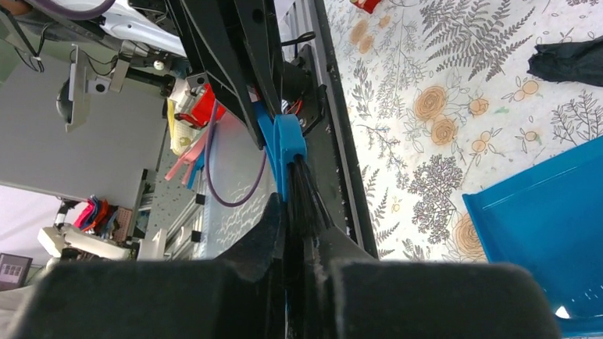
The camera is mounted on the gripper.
How far off are the gripper fingertips from the blue dustpan near (549, 217)?
199mm.
